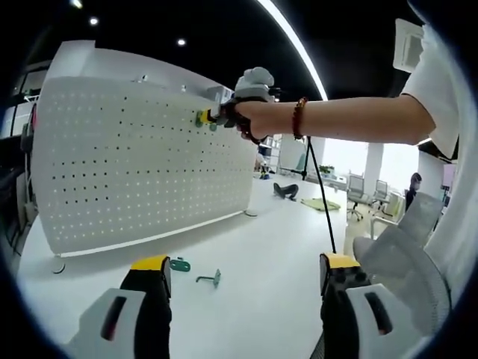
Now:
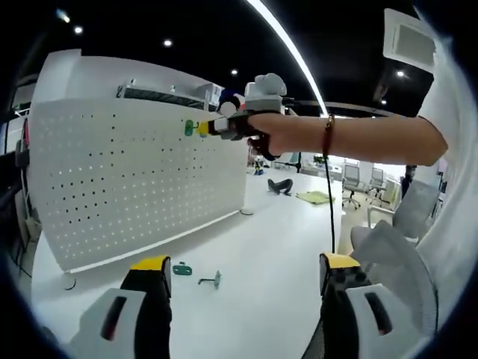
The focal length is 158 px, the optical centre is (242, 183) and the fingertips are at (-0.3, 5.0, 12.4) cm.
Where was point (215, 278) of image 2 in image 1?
[214, 276]
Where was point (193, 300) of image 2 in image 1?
[191, 298]
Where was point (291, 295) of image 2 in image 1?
[293, 299]
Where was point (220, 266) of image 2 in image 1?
[220, 265]
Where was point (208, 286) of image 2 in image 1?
[206, 284]
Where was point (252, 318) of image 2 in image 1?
[252, 321]
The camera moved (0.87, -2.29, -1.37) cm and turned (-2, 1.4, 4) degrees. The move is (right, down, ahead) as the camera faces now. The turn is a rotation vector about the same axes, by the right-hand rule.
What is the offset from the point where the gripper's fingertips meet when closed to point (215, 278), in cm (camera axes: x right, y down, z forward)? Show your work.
Same point in image 1: (214, 276)
Lens distortion: too large to triangulate
Depth by eye: about 29.6 cm
Right of the camera: about -5.9 cm
Down from the camera: about 20.7 cm
From the fingertips = (right, down, depth) - fingertips = (-5.9, 20.7, 29.6) - (-0.3, 5.0, 12.4) = (-5.6, 15.7, 17.2) cm
Would the fingertips close on that exact spot? no
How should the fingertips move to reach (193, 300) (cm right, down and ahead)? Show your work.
Same point in image 1: (191, 298)
Lens distortion: too large to triangulate
Depth by eye: about 22.7 cm
Right of the camera: about -9.3 cm
Down from the camera: about 22.0 cm
From the fingertips = (right, down, depth) - fingertips = (-9.3, 22.0, 22.7) - (-0.3, 5.0, 12.4) = (-9.0, 17.0, 10.3) cm
Would the fingertips close on that exact spot? no
